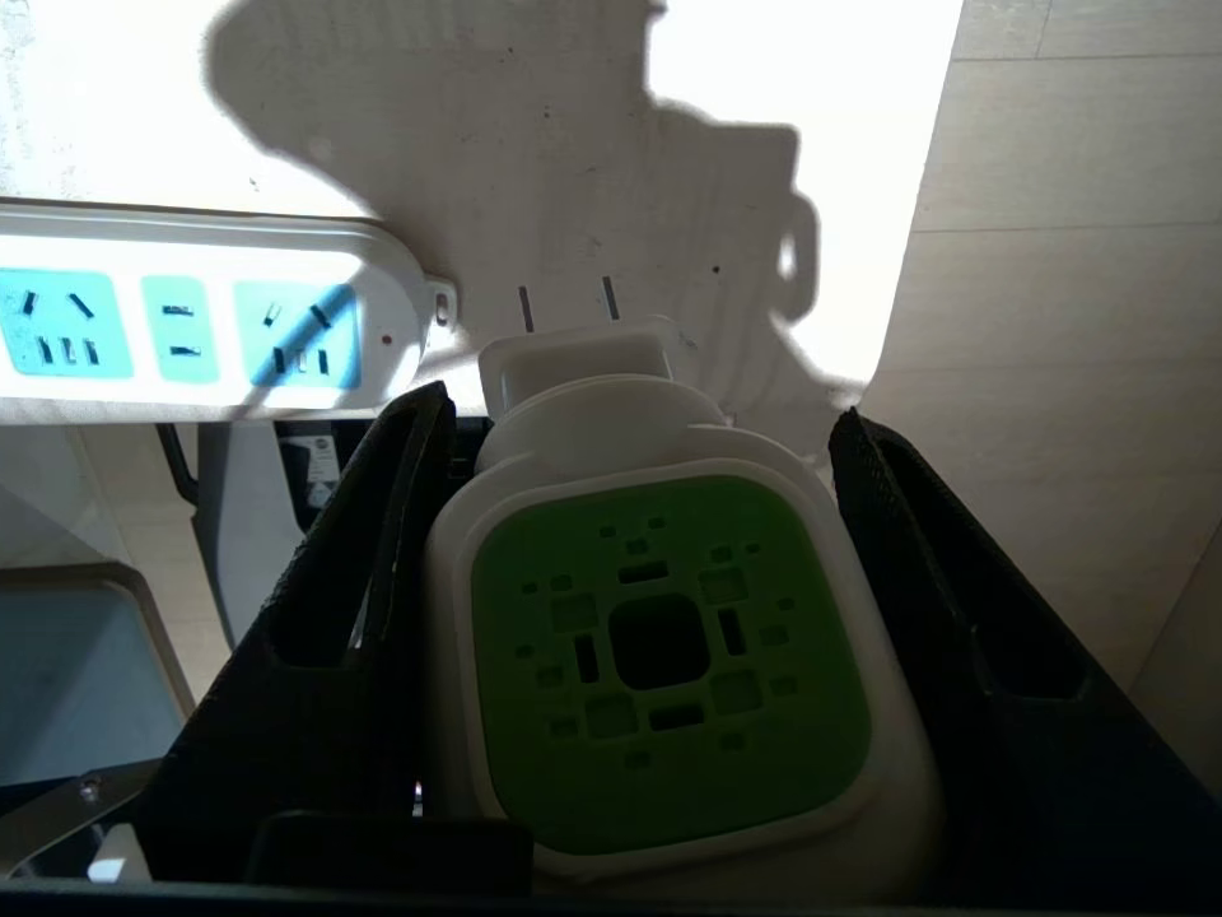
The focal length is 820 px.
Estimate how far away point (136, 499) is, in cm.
120.0
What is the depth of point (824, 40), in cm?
23.3
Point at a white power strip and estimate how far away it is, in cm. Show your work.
Pixel: (18, 301)
Edges: (106, 400), (117, 209)
Size in the image = sqrt((117 - 106)^2 + (400 - 209)^2) = 191 px
True size ≈ 6.1 cm
Distance = focal length * true size / size in the image = 820 * 6.1 / 191 = 26.2 cm
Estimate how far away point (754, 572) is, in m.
0.085
